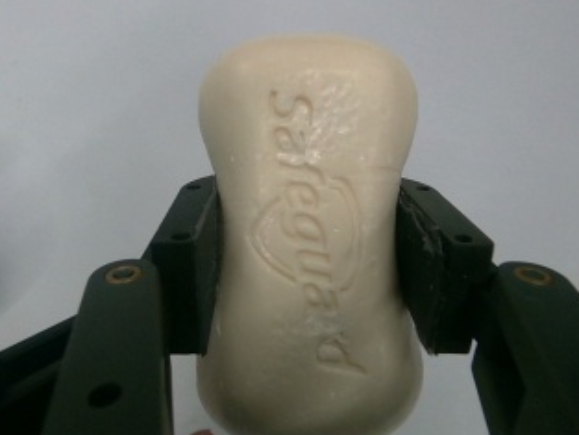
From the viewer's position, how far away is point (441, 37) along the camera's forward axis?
8.94 inches

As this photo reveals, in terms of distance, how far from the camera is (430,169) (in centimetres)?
21.0

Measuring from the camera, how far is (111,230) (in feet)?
0.624

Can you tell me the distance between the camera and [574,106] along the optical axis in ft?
0.734

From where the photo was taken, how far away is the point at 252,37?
0.221 m

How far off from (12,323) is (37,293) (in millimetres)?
16

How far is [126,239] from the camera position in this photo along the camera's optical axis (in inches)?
7.48

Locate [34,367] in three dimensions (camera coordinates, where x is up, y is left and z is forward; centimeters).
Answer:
(-2.5, 4.3, 6.5)

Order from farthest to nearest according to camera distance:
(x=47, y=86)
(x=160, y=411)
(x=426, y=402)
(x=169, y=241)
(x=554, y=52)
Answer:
(x=554, y=52)
(x=47, y=86)
(x=426, y=402)
(x=169, y=241)
(x=160, y=411)

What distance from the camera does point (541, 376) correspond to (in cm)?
5.5

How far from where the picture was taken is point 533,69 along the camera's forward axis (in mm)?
227

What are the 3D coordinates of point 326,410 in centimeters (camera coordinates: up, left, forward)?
(-3.8, -0.7, 8.0)

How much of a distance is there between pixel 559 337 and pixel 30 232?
0.207 meters

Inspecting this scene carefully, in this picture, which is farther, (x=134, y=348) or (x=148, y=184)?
(x=148, y=184)

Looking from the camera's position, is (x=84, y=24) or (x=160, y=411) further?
(x=84, y=24)

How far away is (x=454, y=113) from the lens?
8.57 inches

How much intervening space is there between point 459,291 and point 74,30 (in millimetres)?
233

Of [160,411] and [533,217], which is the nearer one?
[160,411]

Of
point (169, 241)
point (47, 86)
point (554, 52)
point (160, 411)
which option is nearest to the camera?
point (160, 411)

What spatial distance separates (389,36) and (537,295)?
0.641 ft

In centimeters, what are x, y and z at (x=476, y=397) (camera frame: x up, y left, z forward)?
(-8.2, -8.6, 18.5)

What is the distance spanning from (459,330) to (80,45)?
228 mm
